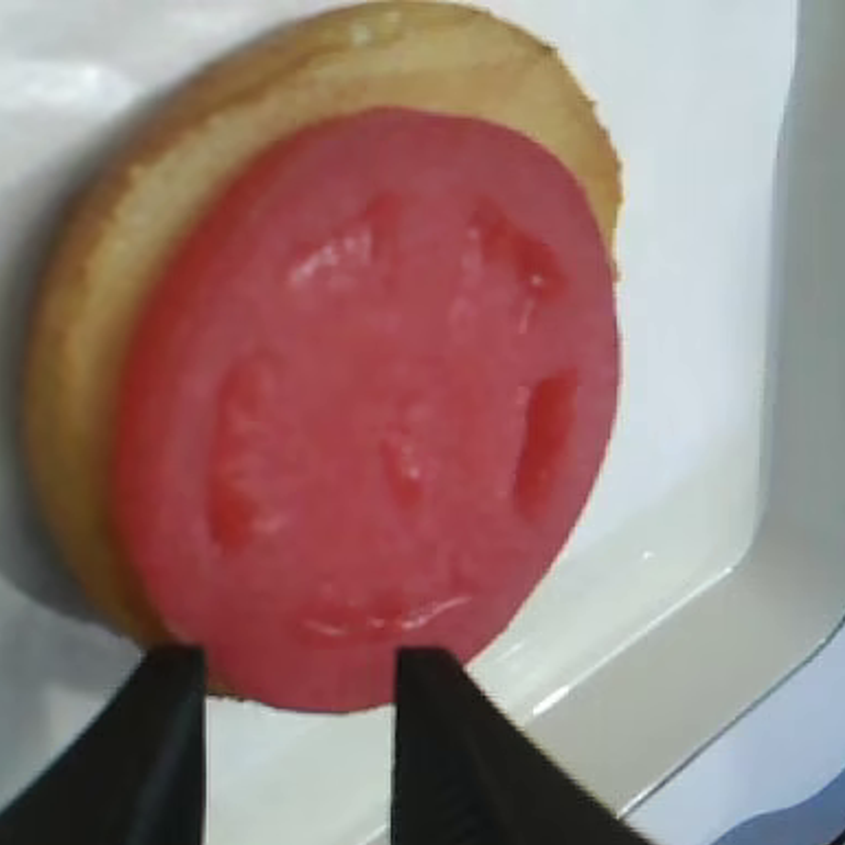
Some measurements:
How far is the red disc from my fingertips? (Unit: centimetres) Roughly is fine. Return JSON. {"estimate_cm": 4}
